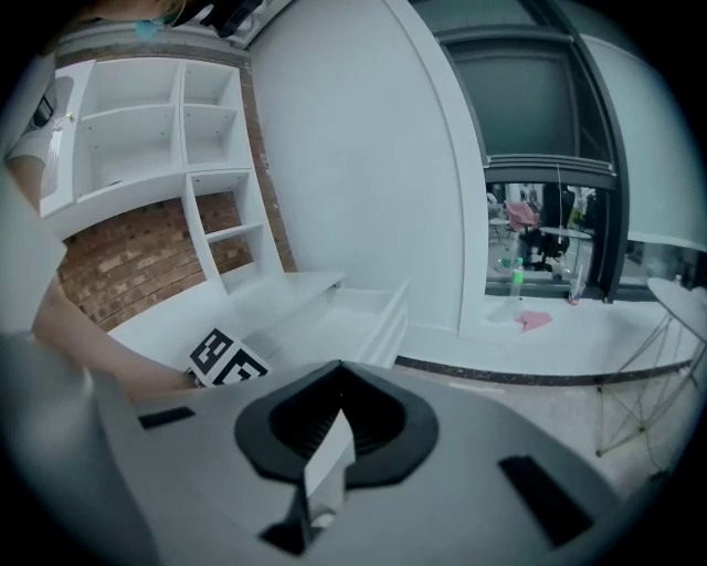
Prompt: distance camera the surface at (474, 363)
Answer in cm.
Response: 69.3

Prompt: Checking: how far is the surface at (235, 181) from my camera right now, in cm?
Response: 60.8

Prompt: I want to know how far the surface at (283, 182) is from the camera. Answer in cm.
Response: 91.1

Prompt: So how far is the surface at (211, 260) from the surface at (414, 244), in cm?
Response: 79.7

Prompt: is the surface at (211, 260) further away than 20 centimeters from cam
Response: yep

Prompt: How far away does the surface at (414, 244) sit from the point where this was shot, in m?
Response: 0.678

